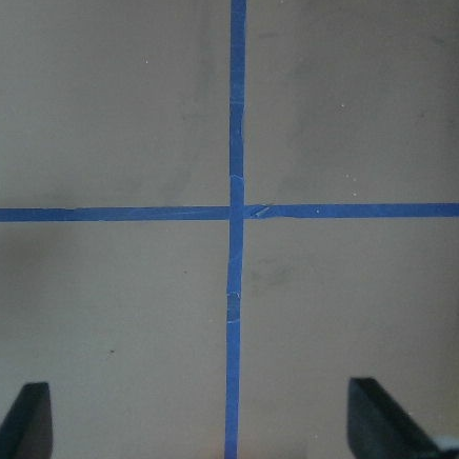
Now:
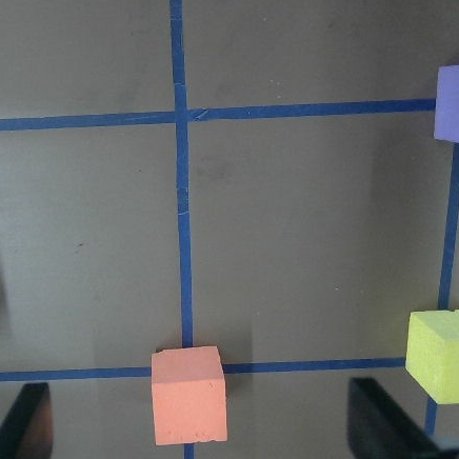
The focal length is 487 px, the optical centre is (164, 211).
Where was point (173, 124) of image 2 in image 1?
[226, 221]
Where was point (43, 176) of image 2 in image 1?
[72, 273]
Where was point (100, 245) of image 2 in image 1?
[134, 353]
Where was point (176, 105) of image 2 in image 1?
[231, 200]
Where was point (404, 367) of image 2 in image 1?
out of view
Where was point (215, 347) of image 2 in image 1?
out of view
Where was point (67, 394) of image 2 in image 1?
out of view
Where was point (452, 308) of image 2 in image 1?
out of view
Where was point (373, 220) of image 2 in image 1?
[458, 338]
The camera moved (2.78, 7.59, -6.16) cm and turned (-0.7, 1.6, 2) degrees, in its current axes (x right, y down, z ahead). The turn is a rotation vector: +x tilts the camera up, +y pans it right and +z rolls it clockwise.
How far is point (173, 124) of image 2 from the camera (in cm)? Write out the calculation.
Match in image 1: (226, 221)
Lens distortion: small
Without the rotation = (226, 221) rotated by (0.7, -1.6, -2) degrees = (212, 213)
Parallax in y = 213 - 124 = 89 px
Pixels from centre = 213 - 211 = 2 px
Depth = (focal length × move down - pixels from centre × move ahead) / parallax = (487 × 7.59 - 2 × (-6.16)) / 89 = (3696.33 - (-12.32)) / 89 = 3708.65 / 89 = 41.7 cm
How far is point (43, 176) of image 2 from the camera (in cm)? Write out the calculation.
Match in image 1: (72, 273)
Lens distortion: small
Without the rotation = (72, 273) rotated by (0.7, -1.6, -2) degrees = (60, 271)
Parallax in y = 271 - 176 = 95 px
Pixels from centre = 271 - 211 = 60 px
Depth = (focal length × move down - pixels from centre × move ahead) / parallax = (487 × 7.59 - 60 × (-6.16)) / 95 = (3696.33 - (-369.6)) / 95 = 4065.93 / 95 = 42.8 cm
